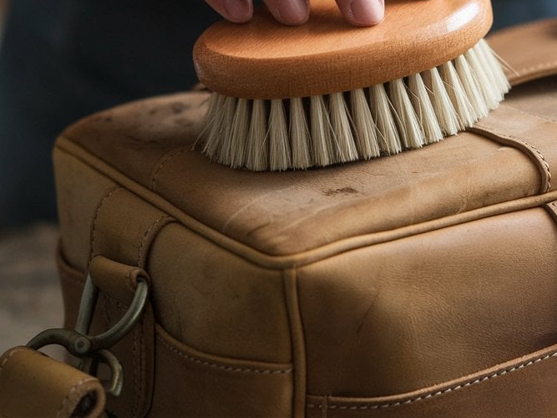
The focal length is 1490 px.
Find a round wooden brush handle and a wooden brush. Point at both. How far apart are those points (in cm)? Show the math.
Round wooden brush handle: at (341, 43), depth ≈ 58.0 cm
Wooden brush: at (349, 79), depth ≈ 57.6 cm
Offset across the image ≈ 1.5 cm
Depth offset = 58.0 - 57.6 = 0.4 cm
Straight-line distance = sqrt(offset across the image^2 + depth offset^2) = sqrt(1.5^2 + 0.4^2) = 1.6 cm
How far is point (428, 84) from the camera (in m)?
0.606
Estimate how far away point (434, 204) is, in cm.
56.9
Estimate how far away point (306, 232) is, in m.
0.549
